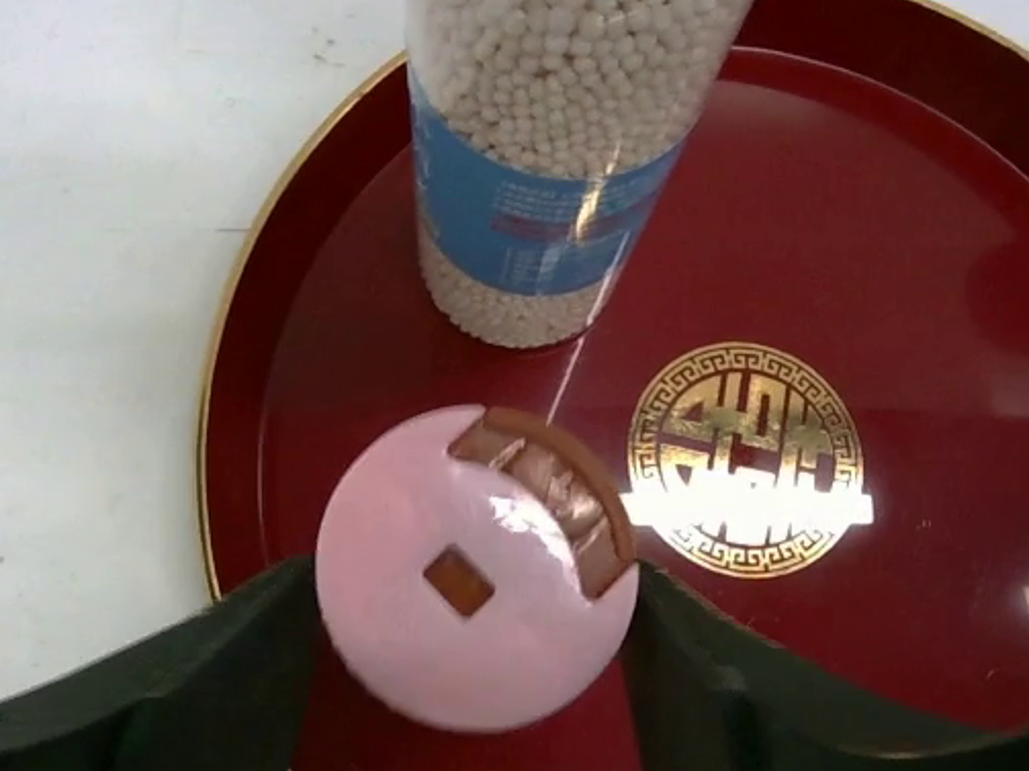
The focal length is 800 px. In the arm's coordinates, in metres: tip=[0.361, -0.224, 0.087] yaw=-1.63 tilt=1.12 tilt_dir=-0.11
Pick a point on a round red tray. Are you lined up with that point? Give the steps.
Round red tray: at (884, 307)
Spot straight below the gripper: (464, 576)
Gap right in the image: about 0.134 m
Gap up in the image: about 0.092 m
Image right, in the arm's axes = (cos(yaw), sin(yaw)) = (cos(-1.63), sin(-1.63)) = (-0.059, -0.998)
Image up, in the arm's axes = (-sin(yaw), cos(yaw)) = (0.998, -0.059)
Move = gap right * image right + gap up * image up = 0.134 * (-0.059, -0.998) + 0.092 * (0.998, -0.059) = (0.084, -0.139) m
Target = tip + move = (0.361, -0.224) + (0.084, -0.139) = (0.445, -0.363) m
Length of the move = sqrt(0.084^2 + (-0.139)^2) = 0.162 m
Lined up (within 0.02 m)? 0.162 >= 0.02, so no
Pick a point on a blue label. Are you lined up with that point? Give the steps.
Blue label: at (534, 236)
Spot straight below the gripper: (464, 576)
Gap right in the image: about 0.014 m
Gap up in the image: about 0.070 m
Image right, in the arm's axes = (cos(yaw), sin(yaw)) = (cos(-1.63), sin(-1.63)) = (-0.059, -0.998)
Image up, in the arm's axes = (-sin(yaw), cos(yaw)) = (0.998, -0.059)
Move = gap right * image right + gap up * image up = 0.014 * (-0.059, -0.998) + 0.070 * (0.998, -0.059) = (0.069, -0.018) m
Target = tip + move = (0.361, -0.224) + (0.069, -0.018) = (0.430, -0.242) m
Length of the move = sqrt(0.069^2 + (-0.018)^2) = 0.071 m
Lined up (within 0.02 m)? 0.071 >= 0.02, so no
